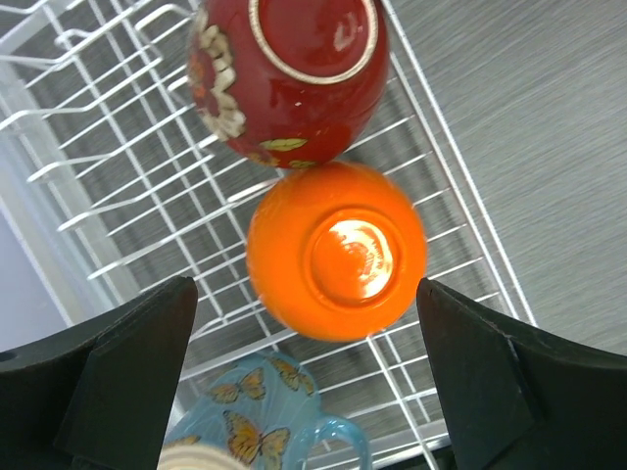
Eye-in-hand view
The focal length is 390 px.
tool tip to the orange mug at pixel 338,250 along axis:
4.0 centimeters
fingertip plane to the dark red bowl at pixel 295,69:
8.2 centimeters
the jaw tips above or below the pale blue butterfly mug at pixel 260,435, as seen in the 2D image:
above
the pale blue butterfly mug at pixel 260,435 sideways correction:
2.7 centimeters to the left
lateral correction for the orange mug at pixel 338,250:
right
